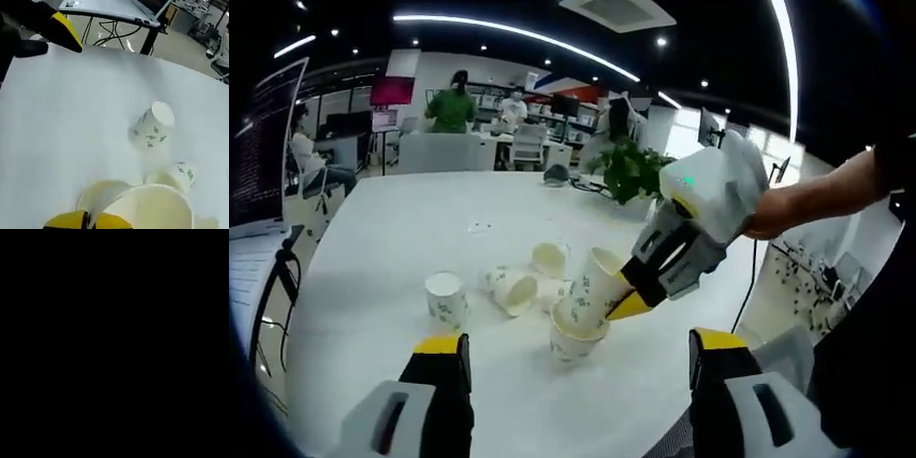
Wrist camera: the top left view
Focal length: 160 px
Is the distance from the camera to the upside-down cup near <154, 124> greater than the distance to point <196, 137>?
no
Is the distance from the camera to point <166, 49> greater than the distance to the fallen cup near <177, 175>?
yes
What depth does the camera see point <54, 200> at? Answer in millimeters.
Estimated at 205 millimeters.
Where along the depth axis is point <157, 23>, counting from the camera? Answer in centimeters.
It's about 39 centimeters away.
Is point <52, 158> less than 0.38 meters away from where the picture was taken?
yes
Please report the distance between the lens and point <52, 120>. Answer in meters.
The camera is 0.29 meters from point <52, 120>.
